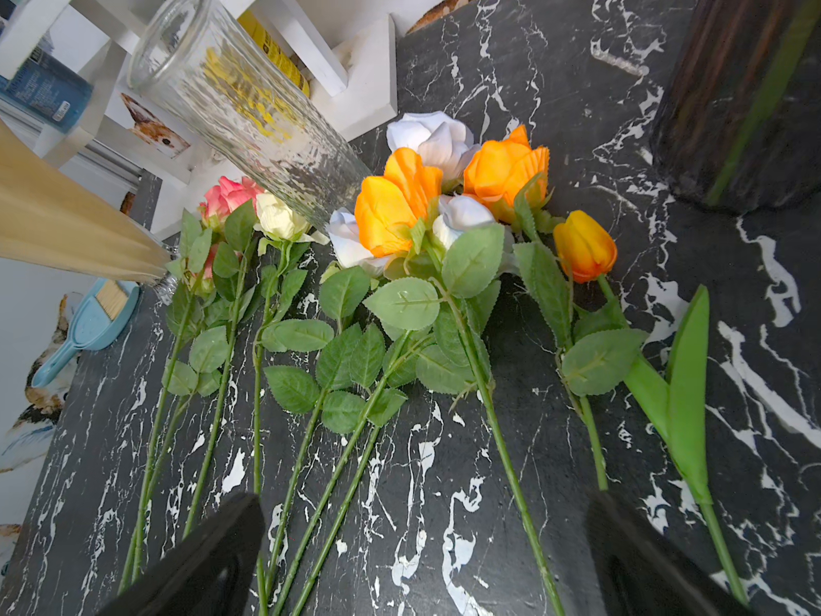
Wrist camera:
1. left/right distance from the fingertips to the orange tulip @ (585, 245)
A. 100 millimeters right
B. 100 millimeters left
A
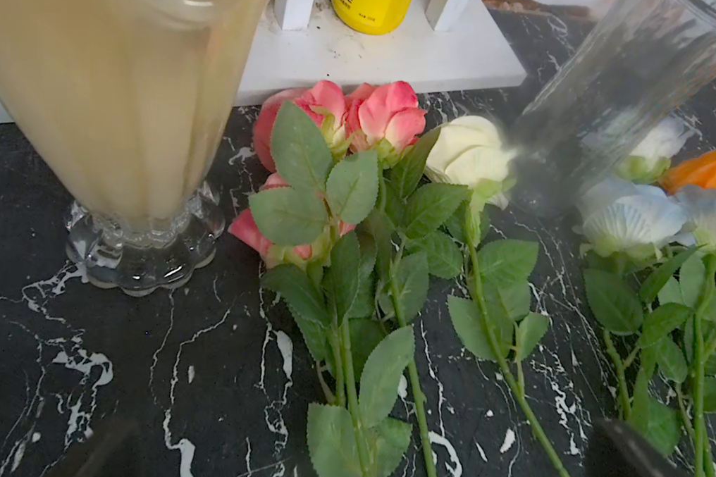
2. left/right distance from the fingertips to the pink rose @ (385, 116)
12 millimeters right
